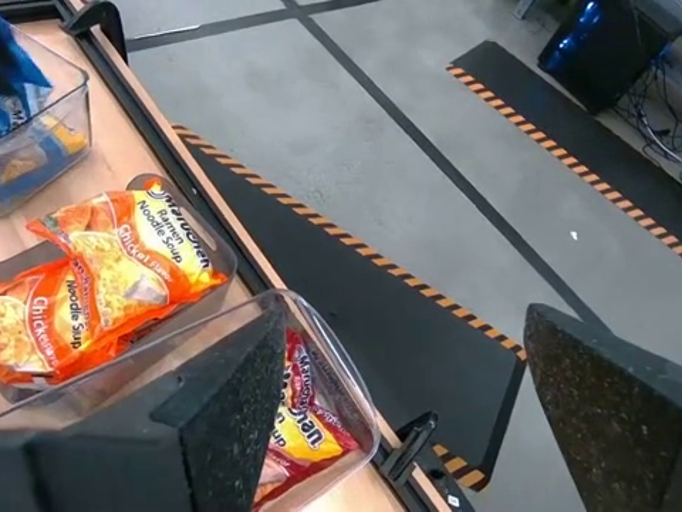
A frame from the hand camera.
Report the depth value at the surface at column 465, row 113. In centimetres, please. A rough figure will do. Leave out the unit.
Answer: 211
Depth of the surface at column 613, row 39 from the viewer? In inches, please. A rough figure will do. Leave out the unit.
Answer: 85
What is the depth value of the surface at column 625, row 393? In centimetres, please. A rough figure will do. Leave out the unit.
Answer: 7
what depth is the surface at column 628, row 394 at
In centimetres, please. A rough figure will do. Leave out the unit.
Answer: 7
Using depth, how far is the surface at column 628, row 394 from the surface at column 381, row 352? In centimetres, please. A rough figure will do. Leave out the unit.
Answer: 135
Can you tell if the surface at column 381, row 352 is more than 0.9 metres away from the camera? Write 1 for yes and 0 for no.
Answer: 1
